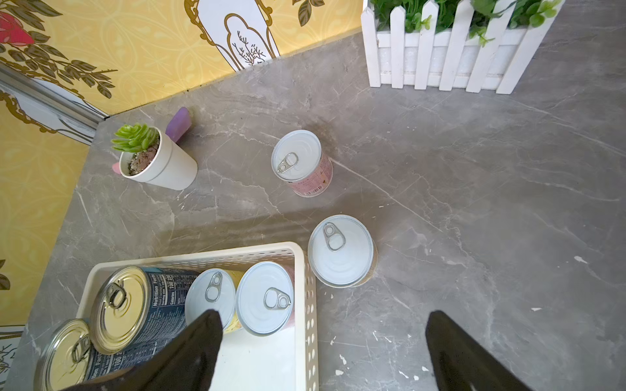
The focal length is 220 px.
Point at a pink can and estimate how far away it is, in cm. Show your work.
Position in the image: (301, 163)
Edges: (278, 177), (323, 153)
Size in pixels = √((323 - 278)² + (177 - 153)²) = 51 px
Physical size ≈ 7.0 cm
Depth = focal length × physical size / size in pixels = 220 × 7.0 / 51 = 30.2 cm
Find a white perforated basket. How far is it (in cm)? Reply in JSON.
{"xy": [272, 363], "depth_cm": 28.9}
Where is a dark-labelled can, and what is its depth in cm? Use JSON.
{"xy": [138, 310], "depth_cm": 24.6}
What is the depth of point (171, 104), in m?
0.548
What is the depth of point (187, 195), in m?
0.432
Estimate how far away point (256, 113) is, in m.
0.450
